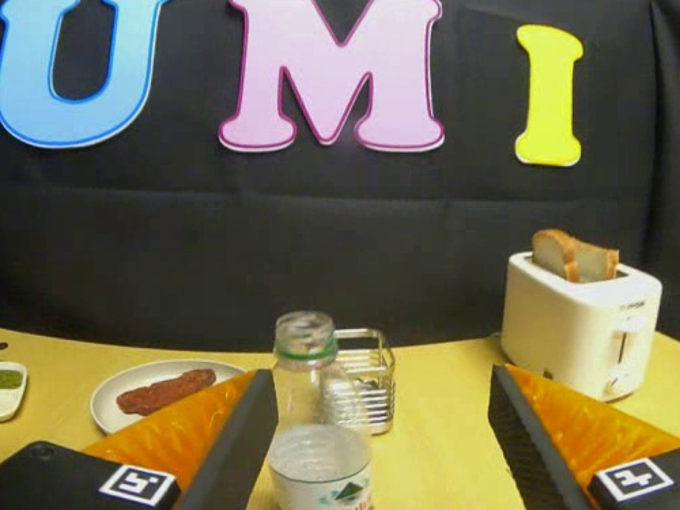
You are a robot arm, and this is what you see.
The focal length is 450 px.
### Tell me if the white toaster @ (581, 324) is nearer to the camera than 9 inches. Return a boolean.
false

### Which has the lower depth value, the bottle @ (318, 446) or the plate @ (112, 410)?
Should be the bottle.

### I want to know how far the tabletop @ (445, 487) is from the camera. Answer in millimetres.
It's roughly 333 millimetres from the lens.

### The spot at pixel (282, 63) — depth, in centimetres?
Around 58.6 centimetres.

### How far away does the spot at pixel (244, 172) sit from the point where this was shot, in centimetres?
Somewhere near 61.6 centimetres.

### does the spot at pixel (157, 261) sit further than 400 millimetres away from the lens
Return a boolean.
true

